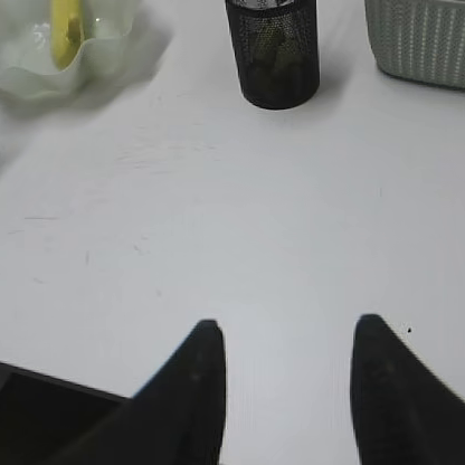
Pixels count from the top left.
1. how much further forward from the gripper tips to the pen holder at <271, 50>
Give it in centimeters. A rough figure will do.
39 centimeters
